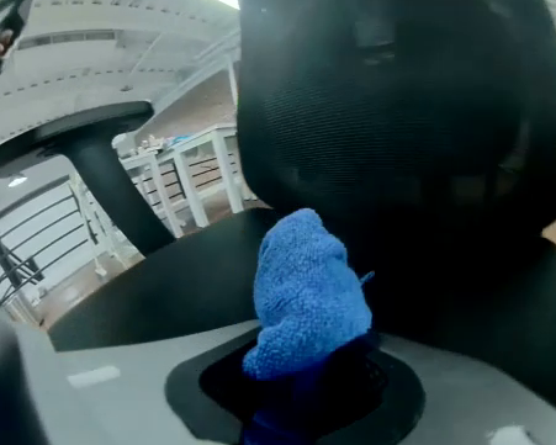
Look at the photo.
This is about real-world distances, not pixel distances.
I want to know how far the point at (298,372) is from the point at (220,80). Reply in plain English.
The 3D distance between the point at (298,372) and the point at (220,80) comes to 407.4 centimetres.
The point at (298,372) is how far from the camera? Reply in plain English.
Relative to the camera, the point at (298,372) sits at a depth of 7.1 centimetres.
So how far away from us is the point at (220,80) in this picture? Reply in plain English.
The point at (220,80) has a depth from the camera of 294.0 centimetres.
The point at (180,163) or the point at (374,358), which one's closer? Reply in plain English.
Comparing the point at (374,358) and the point at (180,163), the smaller distance from the camera belongs to the point at (374,358).
